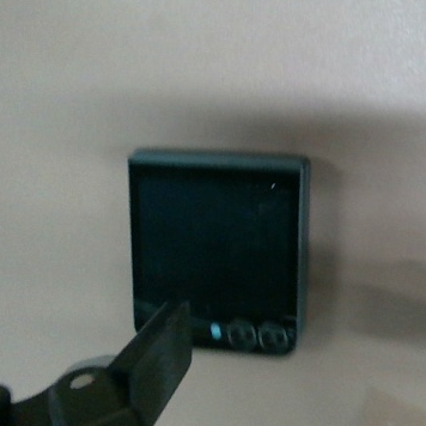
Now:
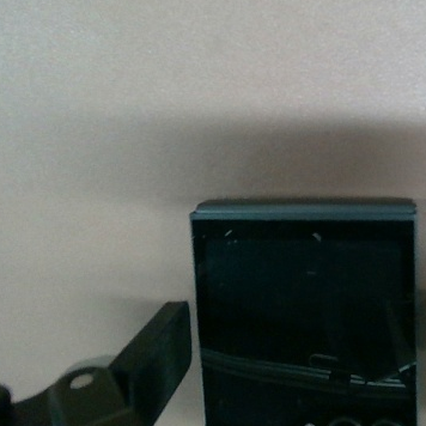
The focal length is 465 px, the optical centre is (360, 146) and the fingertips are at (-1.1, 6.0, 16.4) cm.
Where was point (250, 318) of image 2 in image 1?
[170, 241]
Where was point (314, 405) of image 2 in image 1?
[218, 309]
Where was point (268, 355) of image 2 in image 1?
[183, 270]
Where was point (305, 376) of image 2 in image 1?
[212, 289]
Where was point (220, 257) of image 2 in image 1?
[148, 192]
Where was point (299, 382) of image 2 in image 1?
[208, 293]
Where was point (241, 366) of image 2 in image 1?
[162, 281]
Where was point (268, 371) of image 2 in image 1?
[182, 282]
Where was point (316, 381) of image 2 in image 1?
[220, 292]
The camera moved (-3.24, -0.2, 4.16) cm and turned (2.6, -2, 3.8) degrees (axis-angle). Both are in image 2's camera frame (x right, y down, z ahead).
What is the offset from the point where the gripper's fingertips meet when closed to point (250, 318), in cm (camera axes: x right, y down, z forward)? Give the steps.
In image 1: (170, 241)
Lens distortion: small
Without the rotation = (170, 241) rotated by (-2.6, 2, -3.8) degrees = (194, 274)
Shift in x = 194 - 250 = -56 px
Pixels from centre = 194 - 360 = -166 px
Depth = (focal length · move right - pixels from centre · move ahead) / shift = (465 · (-3.24) - (-166) · 4.16) / (-56) = (-1506.6 - (-690.56)) / (-56) = -816.04 / (-56) = 14.6 cm
Right of the camera = (x - centre x) · depth / focal length = (250 - 360) · 14.6 / 465 = -3.5 cm
Down from the camera = (y - centre y) · depth / focal length = (318 - 146) · 14.6 / 465 = 5.4 cm
From the fingertips = (right, down, depth) - fingertips = (-3.5, 5.4, 14.6) - (-1.1, 6.0, 16.4) = (-2.4, -0.6, -1.8) cm
Would the fingertips close on that exact spot? maybe
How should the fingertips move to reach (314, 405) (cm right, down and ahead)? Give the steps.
In image 1: (218, 309)
Lens distortion: small
Without the rotation = (218, 309) rotated by (-2.6, 2, -3.8) degrees = (245, 340)
Shift in x = 245 - 314 = -69 px
Pixels from centre = 245 - 360 = -115 px
Depth = (focal length · move right - pixels from centre · move ahead) / shift = (465 · (-3.24) - (-115) · 4.16) / (-69) = (-1506.6 - (-478.4)) / (-69) = -1028.2 / (-69) = 14.9 cm
Right of the camera = (x - centre x) · depth / focal length = (314 - 360) · 14.9 / 465 = -1.5 cm
Down from the camera = (y - centre y) · depth / focal length = (405 - 146) · 14.9 / 465 = 8.3 cm
From the fingertips = (right, down, depth) - fingertips = (-1.5, 8.3, 14.9) - (-1.1, 6.0, 16.4) = (-0.4, 2.3, -1.5) cm
Would the fingertips close on that exact spot? no
